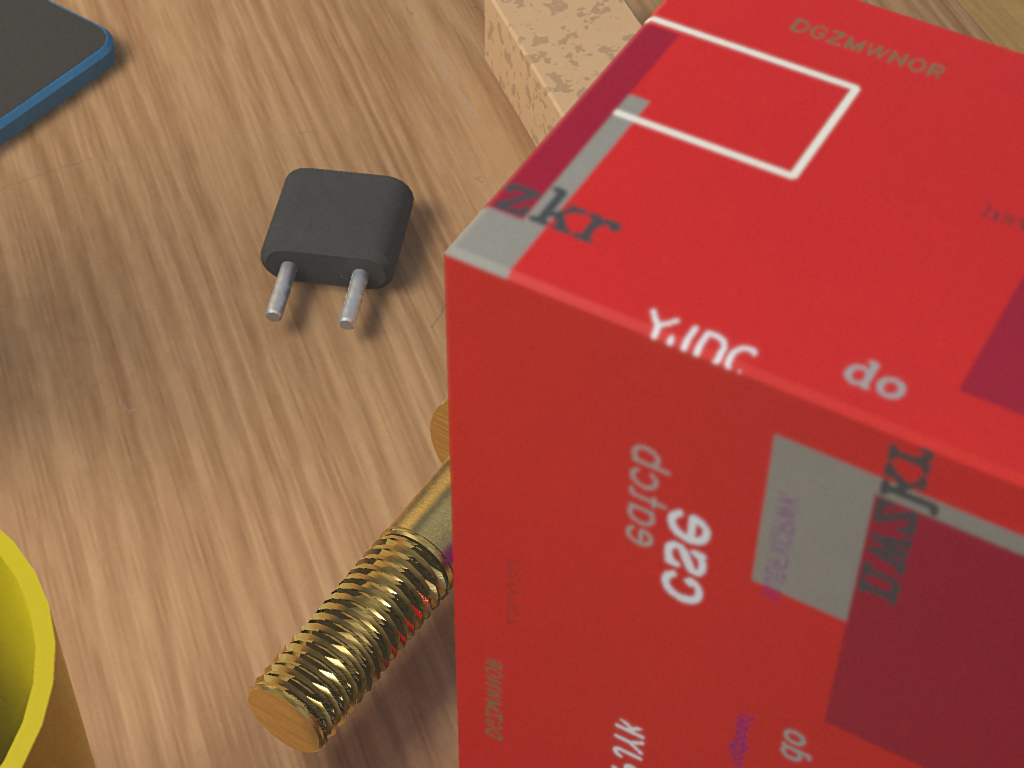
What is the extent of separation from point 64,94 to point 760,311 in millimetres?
399

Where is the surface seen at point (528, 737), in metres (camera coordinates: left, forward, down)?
(-0.002, 0.266, 0.049)

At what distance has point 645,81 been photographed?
225 mm

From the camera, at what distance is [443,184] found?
538 mm

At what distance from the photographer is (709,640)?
228 millimetres

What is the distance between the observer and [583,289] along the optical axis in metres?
0.202

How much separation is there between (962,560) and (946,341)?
22 millimetres

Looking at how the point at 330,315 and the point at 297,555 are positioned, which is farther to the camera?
the point at 330,315

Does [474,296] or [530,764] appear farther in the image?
[530,764]

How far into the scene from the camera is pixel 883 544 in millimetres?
201

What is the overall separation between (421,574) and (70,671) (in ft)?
0.270

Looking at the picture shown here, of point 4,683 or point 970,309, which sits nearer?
point 970,309

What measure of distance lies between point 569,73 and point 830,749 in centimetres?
32.7

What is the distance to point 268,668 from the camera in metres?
0.400

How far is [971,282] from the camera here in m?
0.203

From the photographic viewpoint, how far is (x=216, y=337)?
1.631 feet

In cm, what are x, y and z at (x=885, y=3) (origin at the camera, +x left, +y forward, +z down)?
(-11.5, 59.6, -11.7)

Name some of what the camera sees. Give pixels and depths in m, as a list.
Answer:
- charger (335, 235): 0.502 m
